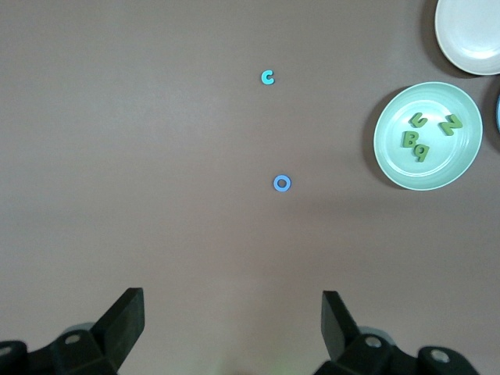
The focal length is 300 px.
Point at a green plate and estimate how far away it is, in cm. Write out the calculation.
Position in the image: (427, 136)
Opposite edges: (387, 176), (468, 95)
Apparent size = √((468 - 387)² + (176 - 95)²) = 115 px
Actual size ≈ 20.0 cm
Distance = focal length × actual size / apparent size = 300 × 20.0 / 115 = 52.2 cm
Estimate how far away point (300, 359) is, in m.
0.688
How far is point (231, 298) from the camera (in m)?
0.661
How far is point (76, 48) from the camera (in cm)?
56.4
